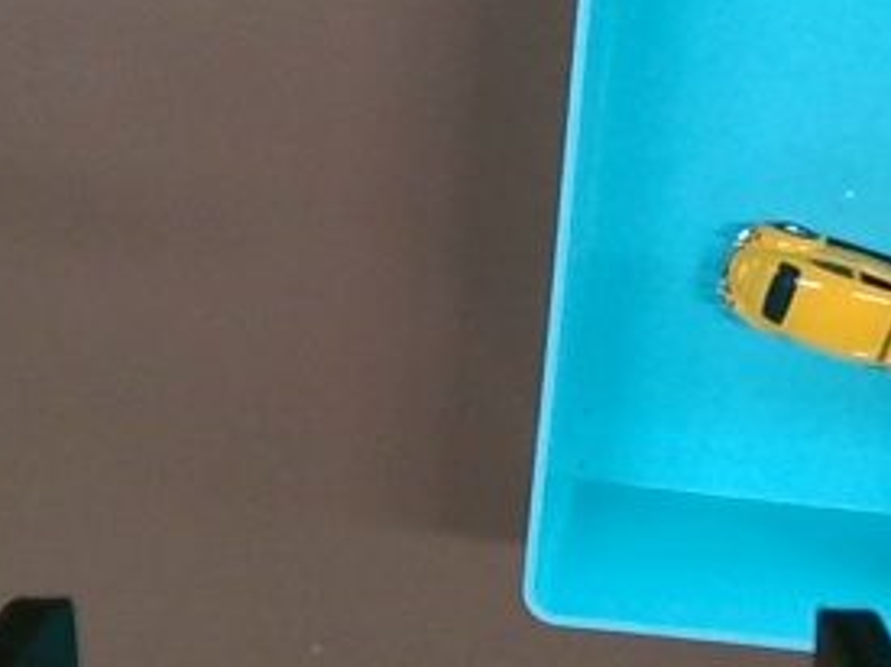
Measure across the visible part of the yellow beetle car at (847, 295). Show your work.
True size ≈ 4.5 cm
Edges: (830, 349), (863, 248)
Size in the image = √((863 − 830)² + (349 − 248)²) = 106 px
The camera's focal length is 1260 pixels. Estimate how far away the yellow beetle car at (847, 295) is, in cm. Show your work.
Distance = focal length × true size ÷ size in the image = 1260 × 4.5 ÷ 106 = 53.5 cm
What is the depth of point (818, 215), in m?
0.54
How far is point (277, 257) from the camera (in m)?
0.56
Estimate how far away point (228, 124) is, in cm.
54.7
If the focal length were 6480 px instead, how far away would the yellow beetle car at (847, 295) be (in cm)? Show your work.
Distance = focal length × true size ÷ size in the image = 6480 × 4.5 ÷ 106 = 275.1 cm
